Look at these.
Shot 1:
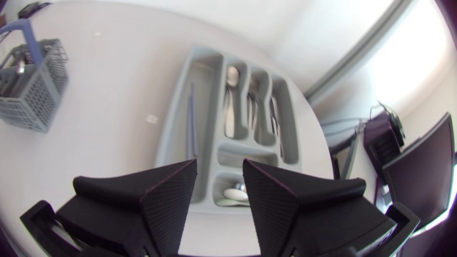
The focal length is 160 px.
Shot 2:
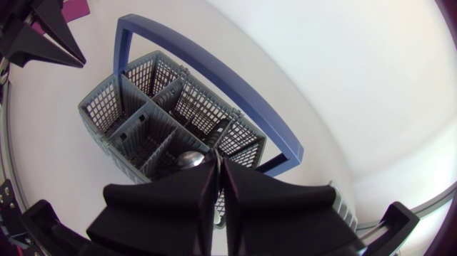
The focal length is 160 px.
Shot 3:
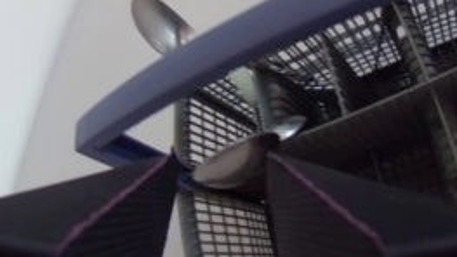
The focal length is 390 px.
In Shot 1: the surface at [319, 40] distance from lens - 56 cm
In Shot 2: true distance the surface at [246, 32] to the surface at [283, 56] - 20 cm
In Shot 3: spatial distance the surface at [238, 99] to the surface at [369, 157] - 10 cm
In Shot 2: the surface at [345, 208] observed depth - 35 cm
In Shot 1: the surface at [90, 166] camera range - 20 cm
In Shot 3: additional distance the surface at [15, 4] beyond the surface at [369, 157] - 32 cm
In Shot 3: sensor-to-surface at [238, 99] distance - 27 cm
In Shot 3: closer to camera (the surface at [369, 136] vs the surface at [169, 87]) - The surface at [169, 87]
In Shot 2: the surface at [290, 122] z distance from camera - 48 cm
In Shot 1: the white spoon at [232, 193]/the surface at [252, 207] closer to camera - The surface at [252, 207]
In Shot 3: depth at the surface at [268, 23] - 12 cm
